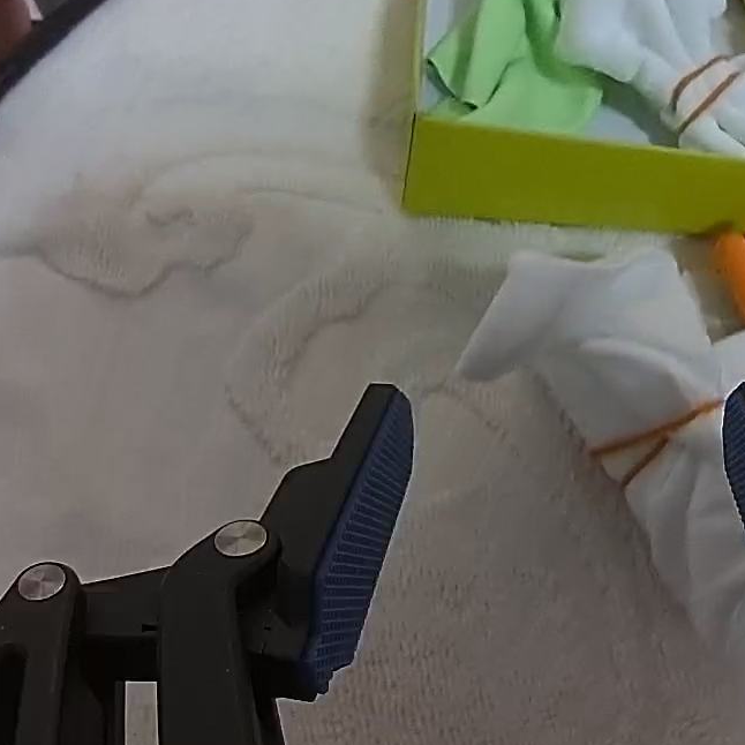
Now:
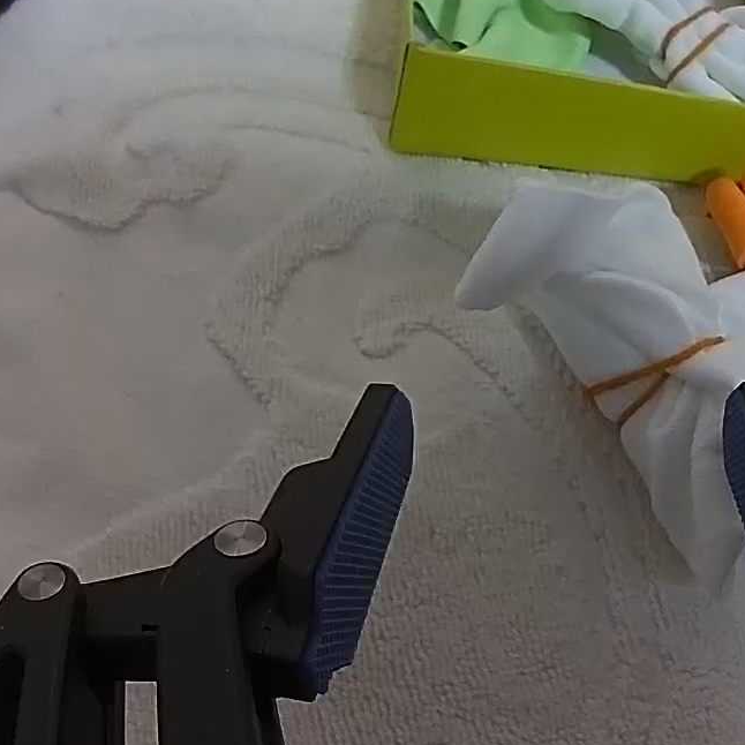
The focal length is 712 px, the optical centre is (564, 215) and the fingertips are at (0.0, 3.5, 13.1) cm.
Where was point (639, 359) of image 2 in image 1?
[642, 423]
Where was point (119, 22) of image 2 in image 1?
[134, 85]
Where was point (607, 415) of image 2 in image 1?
[612, 475]
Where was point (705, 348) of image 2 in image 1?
[705, 412]
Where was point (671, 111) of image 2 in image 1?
[679, 168]
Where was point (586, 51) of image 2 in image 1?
[598, 103]
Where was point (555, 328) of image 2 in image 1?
[561, 390]
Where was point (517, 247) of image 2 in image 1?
[523, 313]
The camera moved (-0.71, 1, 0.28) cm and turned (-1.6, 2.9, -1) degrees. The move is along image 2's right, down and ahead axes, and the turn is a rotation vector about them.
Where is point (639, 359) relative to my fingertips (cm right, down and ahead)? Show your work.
Match in image 1: (642, 423)
Lens distortion: too large to triangulate
Depth by eye ≈ 13.6 cm
Right of the camera = (x − centre x) × depth / focal length = (639 − 564) × 13.6 / 712 = 1.4 cm
Down from the camera = (y − centre y) × depth / focal length = (359 − 215) × 13.6 / 712 = 2.8 cm
From the fingertips = (right, down, depth) − fingertips = (1.4, 2.8, 13.6) − (0.0, 3.5, 13.1) = (1.4, -0.7, 0.5) cm
Between the fingers? maybe
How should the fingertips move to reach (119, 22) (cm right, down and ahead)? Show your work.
Match in image 1: (134, 85)
Lens distortion: too large to triangulate
Depth by eye ≈ 17.8 cm
Right of the camera ≈ -13.4 cm
Down from the camera ≈ -5.8 cm
From the fingertips = (right, down, depth) − fingertips = (-13.4, -5.8, 17.8) − (0.0, 3.5, 13.1) = (-13.4, -9.3, 4.7) cm
Between the fingers? no
